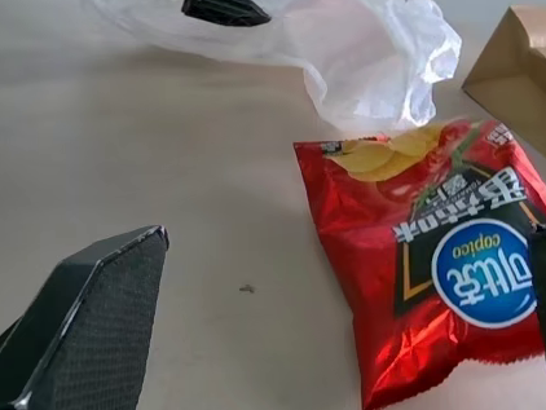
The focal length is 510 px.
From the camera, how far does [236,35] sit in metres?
0.43

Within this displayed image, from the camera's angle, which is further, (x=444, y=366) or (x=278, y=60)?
(x=278, y=60)

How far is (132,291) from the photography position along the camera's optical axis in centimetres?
8.5

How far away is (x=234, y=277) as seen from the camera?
25.9cm

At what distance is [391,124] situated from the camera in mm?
359

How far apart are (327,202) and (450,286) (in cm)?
8.9

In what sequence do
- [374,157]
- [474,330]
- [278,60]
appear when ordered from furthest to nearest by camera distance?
[278,60], [374,157], [474,330]

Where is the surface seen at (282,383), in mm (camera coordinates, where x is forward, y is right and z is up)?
(213, 4, -75)

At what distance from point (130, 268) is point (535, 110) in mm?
451

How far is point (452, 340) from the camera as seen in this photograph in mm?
216

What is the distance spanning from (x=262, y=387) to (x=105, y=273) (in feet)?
0.50

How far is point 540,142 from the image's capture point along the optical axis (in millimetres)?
444

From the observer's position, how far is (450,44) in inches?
13.75

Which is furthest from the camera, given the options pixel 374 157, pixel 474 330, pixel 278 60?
pixel 278 60

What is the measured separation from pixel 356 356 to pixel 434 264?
0.179 feet

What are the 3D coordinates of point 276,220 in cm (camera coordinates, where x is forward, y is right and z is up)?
(30.2, 0.2, -0.9)

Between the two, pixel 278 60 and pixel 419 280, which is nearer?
pixel 419 280

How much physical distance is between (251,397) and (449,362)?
86 mm

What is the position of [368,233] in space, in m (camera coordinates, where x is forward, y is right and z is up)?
(0.261, 0.049, -0.015)

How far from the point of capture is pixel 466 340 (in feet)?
0.71

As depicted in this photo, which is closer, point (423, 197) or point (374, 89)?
point (423, 197)

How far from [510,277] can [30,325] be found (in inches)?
8.15

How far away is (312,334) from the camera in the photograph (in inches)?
9.31
